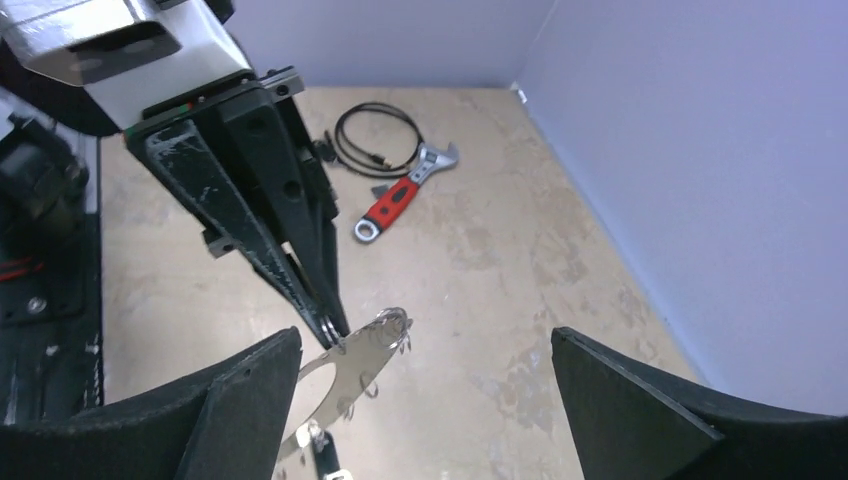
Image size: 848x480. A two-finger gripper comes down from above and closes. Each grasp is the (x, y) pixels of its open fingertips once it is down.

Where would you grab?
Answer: [[395, 179], [422, 201]]

